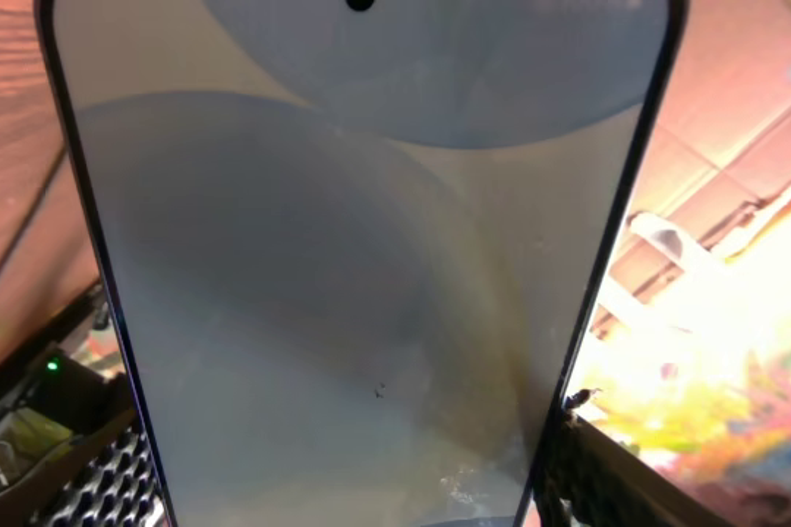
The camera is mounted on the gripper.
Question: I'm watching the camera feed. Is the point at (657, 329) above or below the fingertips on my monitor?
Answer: Above

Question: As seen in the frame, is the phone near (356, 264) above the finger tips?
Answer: Yep

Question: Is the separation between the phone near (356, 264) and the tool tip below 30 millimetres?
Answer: Nope

